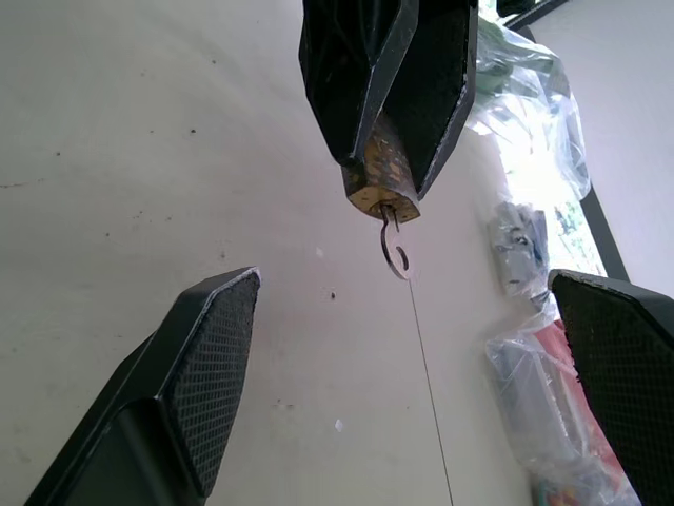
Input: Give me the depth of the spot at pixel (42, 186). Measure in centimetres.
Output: 13.3 centimetres, roughly.
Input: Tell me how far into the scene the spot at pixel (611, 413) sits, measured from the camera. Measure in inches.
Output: Somewhere near 2.9 inches.
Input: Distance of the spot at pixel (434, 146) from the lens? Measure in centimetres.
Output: 11.3 centimetres from the camera.
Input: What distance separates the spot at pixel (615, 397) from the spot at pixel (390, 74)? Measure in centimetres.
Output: Straight line: 7.6 centimetres.
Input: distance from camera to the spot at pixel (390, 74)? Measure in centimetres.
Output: I'd estimate 8.9 centimetres.
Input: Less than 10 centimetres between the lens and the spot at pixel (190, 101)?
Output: no
